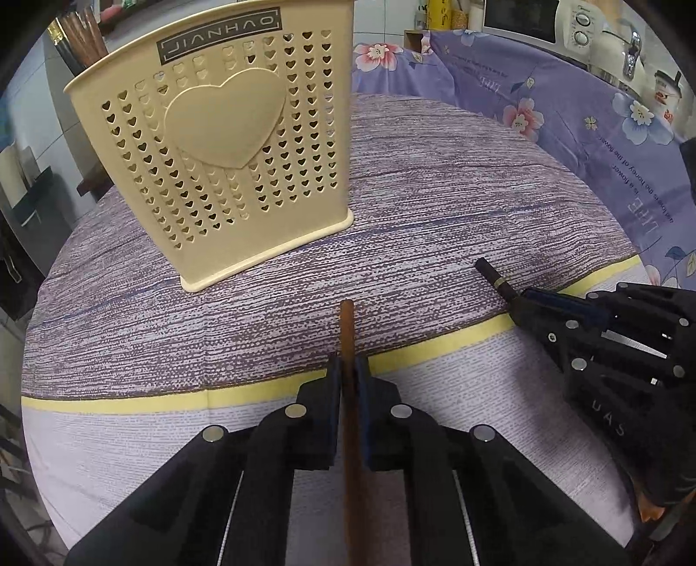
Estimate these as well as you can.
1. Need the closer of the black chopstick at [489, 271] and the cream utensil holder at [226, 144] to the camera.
The cream utensil holder.
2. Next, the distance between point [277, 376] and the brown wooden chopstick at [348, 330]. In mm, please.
43 mm.
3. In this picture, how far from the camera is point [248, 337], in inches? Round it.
6 in.
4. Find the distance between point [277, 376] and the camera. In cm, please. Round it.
13 cm.
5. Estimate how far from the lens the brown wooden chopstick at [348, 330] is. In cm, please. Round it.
14 cm.
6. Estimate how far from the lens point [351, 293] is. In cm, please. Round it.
15 cm.
